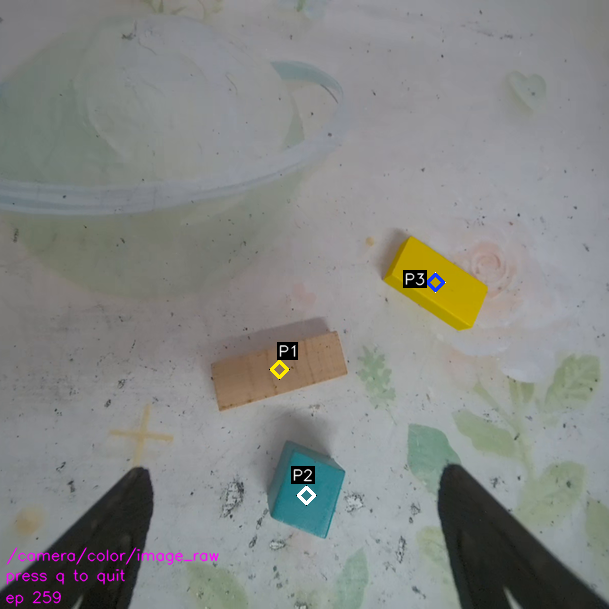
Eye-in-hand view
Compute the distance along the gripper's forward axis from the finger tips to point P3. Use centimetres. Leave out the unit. 13.6
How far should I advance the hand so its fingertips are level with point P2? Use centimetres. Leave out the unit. 4.8
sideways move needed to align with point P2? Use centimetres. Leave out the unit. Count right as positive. 0.5
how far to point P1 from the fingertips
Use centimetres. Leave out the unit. 10.1
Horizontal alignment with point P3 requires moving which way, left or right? right
